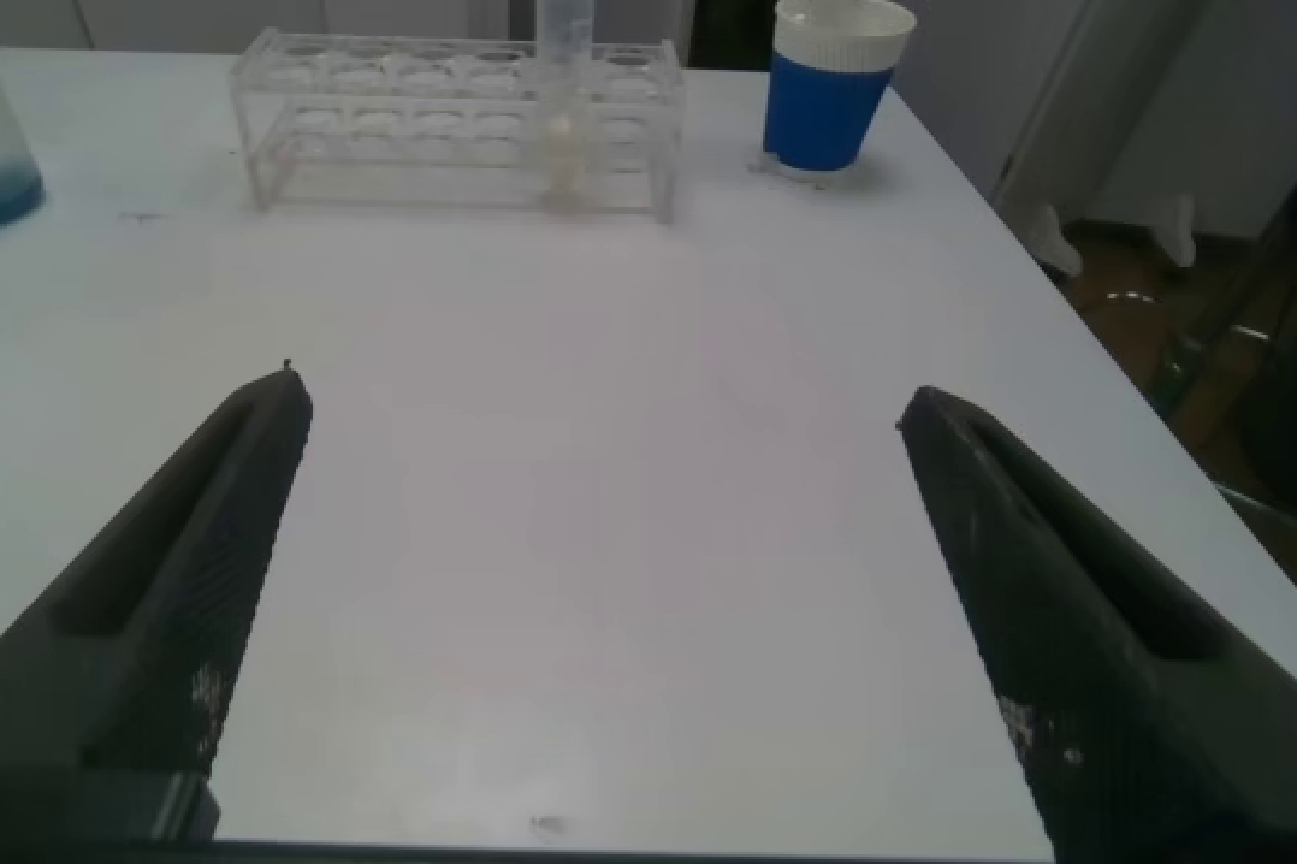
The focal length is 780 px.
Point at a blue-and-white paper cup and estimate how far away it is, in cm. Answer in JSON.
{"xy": [843, 34], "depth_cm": 42.1}
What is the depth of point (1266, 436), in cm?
121.0
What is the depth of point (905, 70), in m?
1.41
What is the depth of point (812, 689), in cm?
24.2
